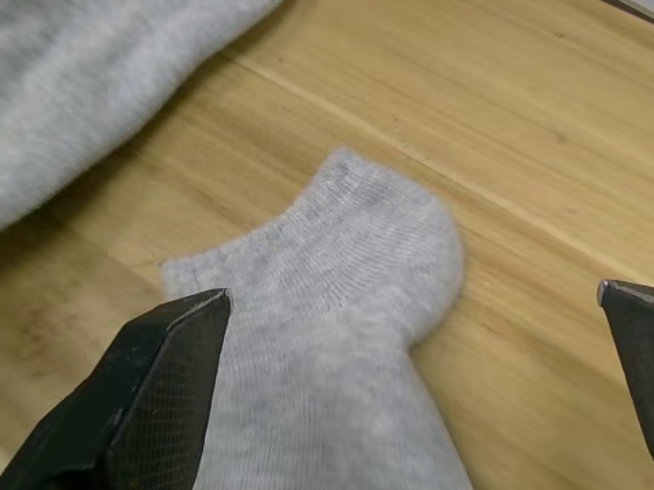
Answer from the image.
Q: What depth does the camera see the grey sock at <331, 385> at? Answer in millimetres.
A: 171mm
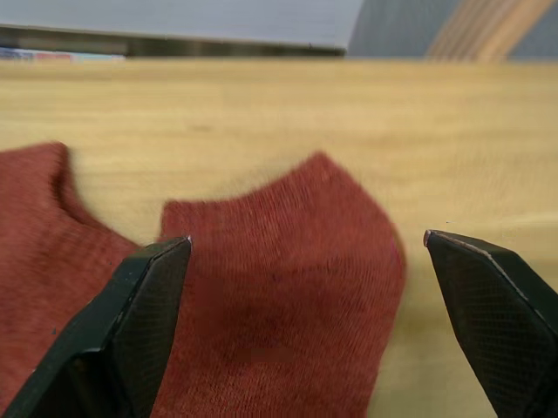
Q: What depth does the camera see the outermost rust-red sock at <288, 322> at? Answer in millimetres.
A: 130mm
